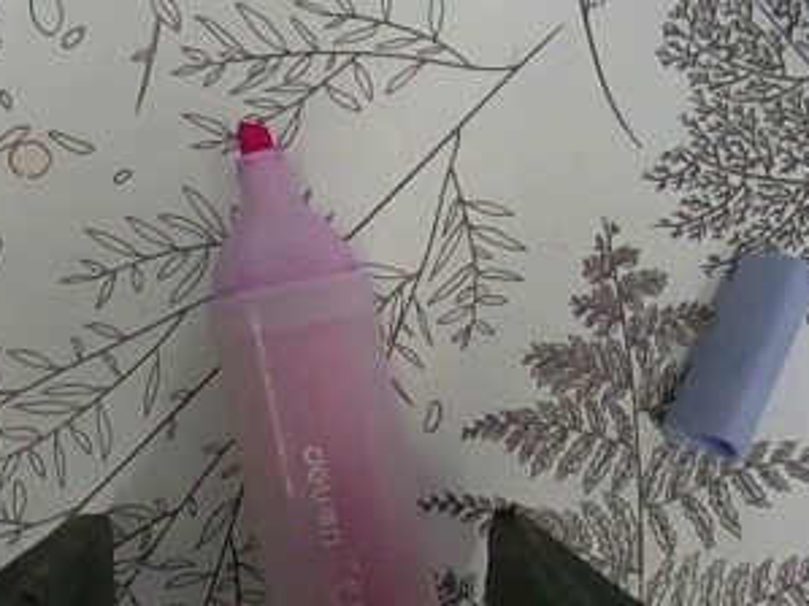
Report the depth value at the pink marker.
Answer:
147 mm or so.
The purple-blue cap width?
Answer:
I'd estimate 13 mm.
How long is the purple-blue cap in reality?
Answer:
I'd put the purple-blue cap at 32 mm.
Guess how far the purple-blue cap is from the lens.
Answer:
Approximately 159 mm.
Checking: how far is the purple-blue cap at (737, 355) from the pink marker at (328, 477)?
Answer:
65 mm or so.
